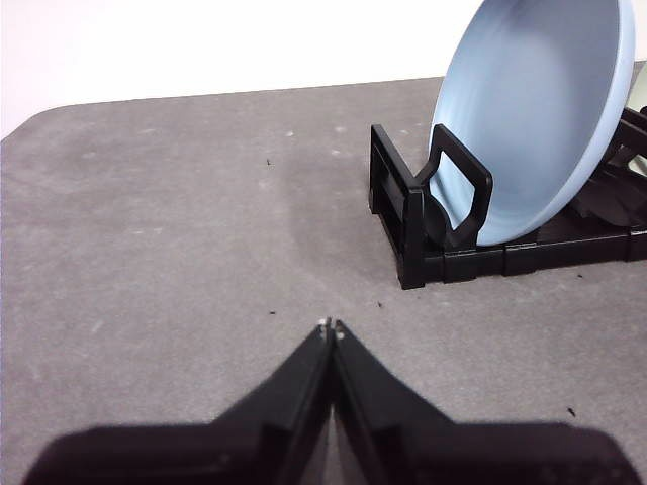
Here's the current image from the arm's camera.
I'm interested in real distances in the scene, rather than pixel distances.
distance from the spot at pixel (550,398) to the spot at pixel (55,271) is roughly 34.8 centimetres
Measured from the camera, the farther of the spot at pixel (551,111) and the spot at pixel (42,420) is the spot at pixel (551,111).
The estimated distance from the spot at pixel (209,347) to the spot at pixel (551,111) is 26.5 centimetres.
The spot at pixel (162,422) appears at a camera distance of 24.0 centimetres.
